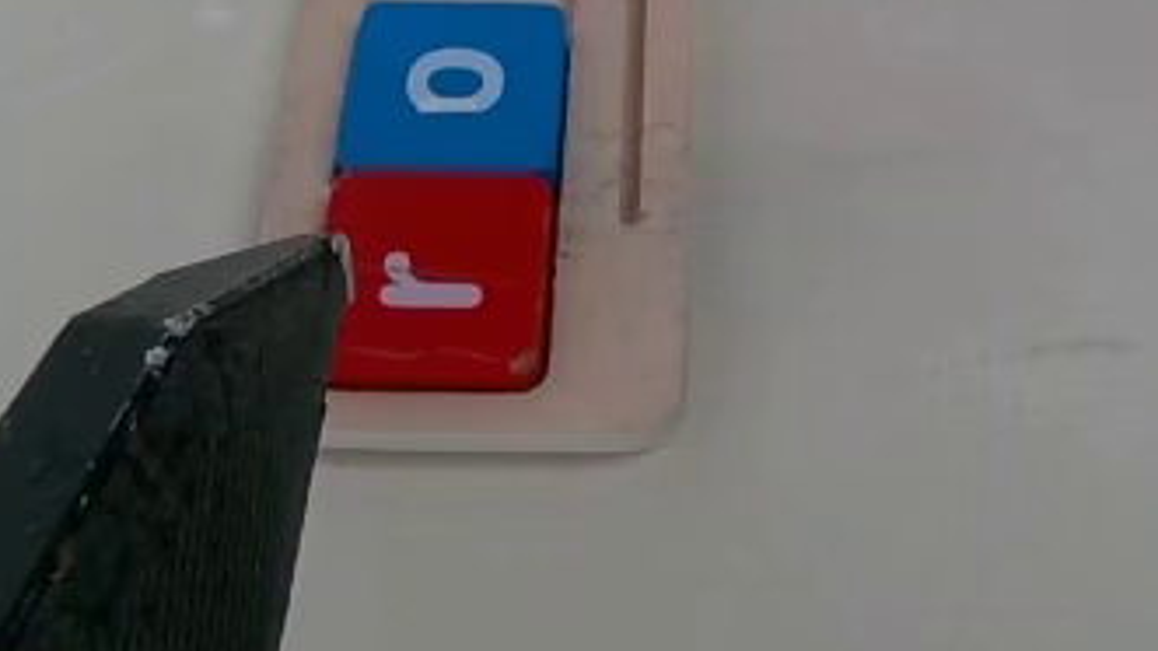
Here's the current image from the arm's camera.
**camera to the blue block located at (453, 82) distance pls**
Approx. 18.2 cm.

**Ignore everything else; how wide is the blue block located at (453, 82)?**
Approx. 2.9 cm.

